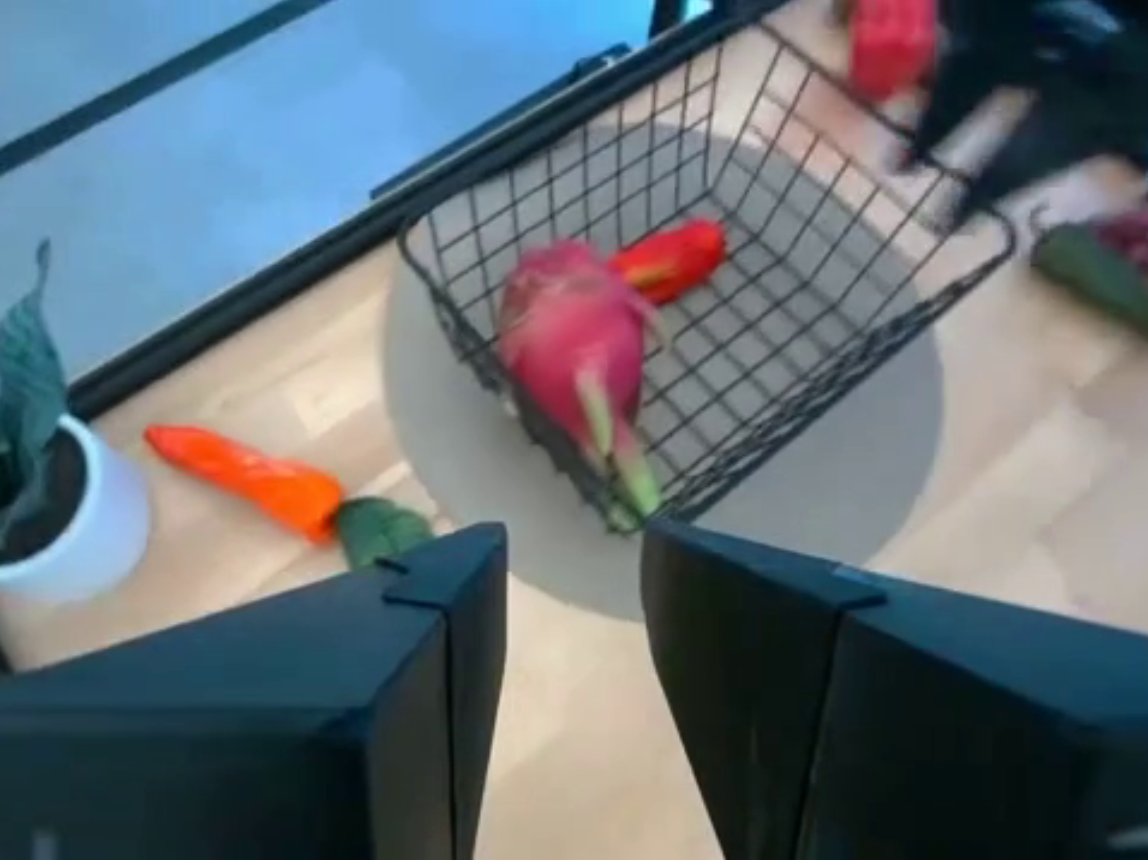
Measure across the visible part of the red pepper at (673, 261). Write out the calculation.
Actual size ≈ 4.4 cm
Endpoints: (658, 230), (687, 288)
Size in pixels = √((687 - 658)² + (288 - 230)²) = 65 px
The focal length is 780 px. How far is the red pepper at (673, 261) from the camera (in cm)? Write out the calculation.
Depth = focal length × actual size / size in pixels = 780 × 4.4 / 65 = 52.8 cm
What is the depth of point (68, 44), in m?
1.79
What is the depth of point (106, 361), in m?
0.50
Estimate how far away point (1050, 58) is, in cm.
28.4
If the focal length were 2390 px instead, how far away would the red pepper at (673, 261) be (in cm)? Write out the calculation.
Depth = focal length × actual size / size in pixels = 2390 × 4.4 / 65 = 161.8 cm
